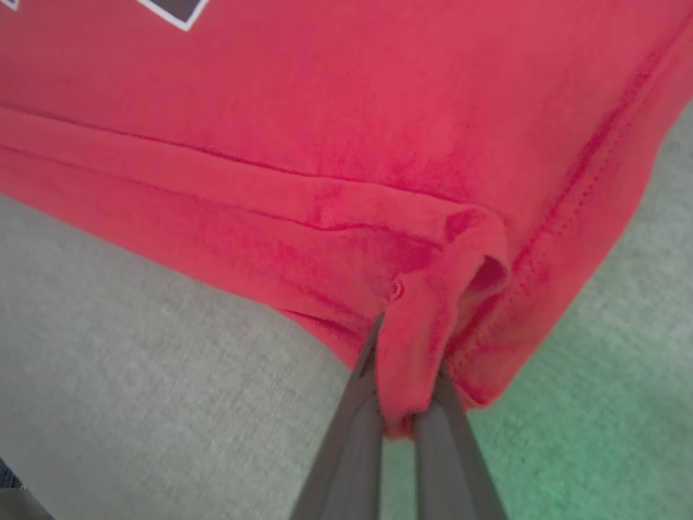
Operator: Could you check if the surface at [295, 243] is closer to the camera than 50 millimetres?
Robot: No.
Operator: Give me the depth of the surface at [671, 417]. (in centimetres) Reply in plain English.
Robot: Looking through the camera, the surface at [671, 417] is about 8.1 centimetres away.
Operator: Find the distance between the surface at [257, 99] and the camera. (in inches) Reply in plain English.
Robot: The distance between the lens and the surface at [257, 99] is 4.4 inches.
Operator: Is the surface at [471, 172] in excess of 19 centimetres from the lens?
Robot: No.
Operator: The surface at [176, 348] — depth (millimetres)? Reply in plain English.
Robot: Looking through the camera, the surface at [176, 348] is about 126 millimetres away.
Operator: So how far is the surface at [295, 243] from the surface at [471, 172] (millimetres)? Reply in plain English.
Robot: Going straight from the surface at [295, 243] to the surface at [471, 172] covers 53 millimetres.
